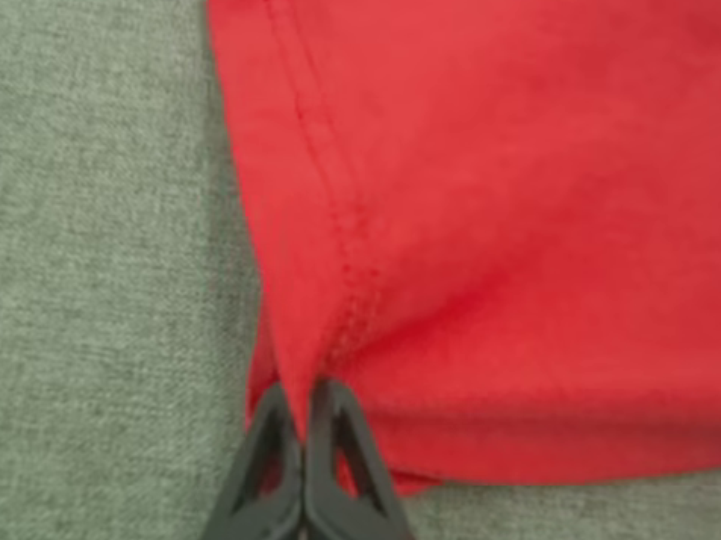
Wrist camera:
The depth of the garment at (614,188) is 164 mm.
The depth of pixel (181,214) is 128 mm.
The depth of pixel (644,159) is 172 mm.
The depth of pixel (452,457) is 120 mm.
